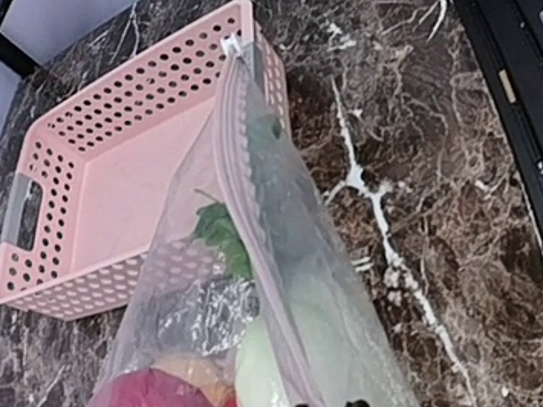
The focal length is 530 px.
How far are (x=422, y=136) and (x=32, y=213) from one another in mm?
386

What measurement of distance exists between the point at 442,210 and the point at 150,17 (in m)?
0.508

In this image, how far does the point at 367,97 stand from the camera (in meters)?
0.404

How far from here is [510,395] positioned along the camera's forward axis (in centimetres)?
25.8

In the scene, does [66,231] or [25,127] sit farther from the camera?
[25,127]

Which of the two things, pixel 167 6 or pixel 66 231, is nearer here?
pixel 66 231

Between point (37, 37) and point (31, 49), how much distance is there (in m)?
0.035

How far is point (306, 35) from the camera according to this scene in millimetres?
476

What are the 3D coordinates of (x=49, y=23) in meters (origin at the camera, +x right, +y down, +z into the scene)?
(-0.396, -0.304, 0.831)

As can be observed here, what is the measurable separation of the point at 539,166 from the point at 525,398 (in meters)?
0.148

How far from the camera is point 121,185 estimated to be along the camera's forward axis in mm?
524

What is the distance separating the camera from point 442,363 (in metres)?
0.289

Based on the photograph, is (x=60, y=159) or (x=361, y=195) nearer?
(x=361, y=195)

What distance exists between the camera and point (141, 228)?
0.479 meters

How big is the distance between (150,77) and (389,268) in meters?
0.289

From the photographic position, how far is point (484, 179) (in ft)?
1.050

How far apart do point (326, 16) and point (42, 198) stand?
1.131 feet

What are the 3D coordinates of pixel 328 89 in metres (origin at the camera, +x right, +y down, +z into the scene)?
(0.047, -0.095, 0.431)

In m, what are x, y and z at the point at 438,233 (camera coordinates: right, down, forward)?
(0.106, 0.020, 0.324)

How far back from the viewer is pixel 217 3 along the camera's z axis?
1.928 ft

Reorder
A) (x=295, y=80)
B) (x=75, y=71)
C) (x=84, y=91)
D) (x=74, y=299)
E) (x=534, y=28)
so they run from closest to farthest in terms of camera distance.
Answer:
(x=534, y=28)
(x=74, y=299)
(x=295, y=80)
(x=84, y=91)
(x=75, y=71)

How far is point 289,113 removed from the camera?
0.442m

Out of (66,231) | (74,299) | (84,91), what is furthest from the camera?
(66,231)
